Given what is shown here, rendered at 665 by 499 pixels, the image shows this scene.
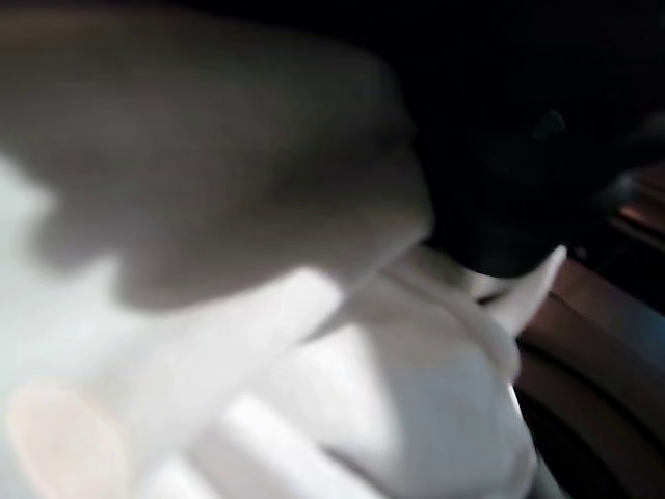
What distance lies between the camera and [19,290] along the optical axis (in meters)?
0.07

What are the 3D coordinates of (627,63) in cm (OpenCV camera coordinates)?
(5.3, -3.8, 5.9)

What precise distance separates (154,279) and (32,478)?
0.05 meters

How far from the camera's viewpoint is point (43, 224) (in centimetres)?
7.3

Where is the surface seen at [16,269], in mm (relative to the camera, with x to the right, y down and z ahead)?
(-71, 0, 71)

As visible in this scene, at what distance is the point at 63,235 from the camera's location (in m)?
0.07

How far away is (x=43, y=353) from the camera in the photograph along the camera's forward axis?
72 mm

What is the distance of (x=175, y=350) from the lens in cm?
7.8

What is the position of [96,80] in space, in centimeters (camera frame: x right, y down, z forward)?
(-5.4, -4.2, 7.2)

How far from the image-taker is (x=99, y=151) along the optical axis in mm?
74

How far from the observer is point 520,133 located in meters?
0.06

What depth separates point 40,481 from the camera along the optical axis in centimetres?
6.9

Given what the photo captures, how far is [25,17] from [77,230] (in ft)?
0.17

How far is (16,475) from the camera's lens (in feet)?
0.22

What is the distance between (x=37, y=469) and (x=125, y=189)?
0.06 metres

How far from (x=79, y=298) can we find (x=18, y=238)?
18 millimetres

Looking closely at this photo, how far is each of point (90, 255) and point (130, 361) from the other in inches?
1.04
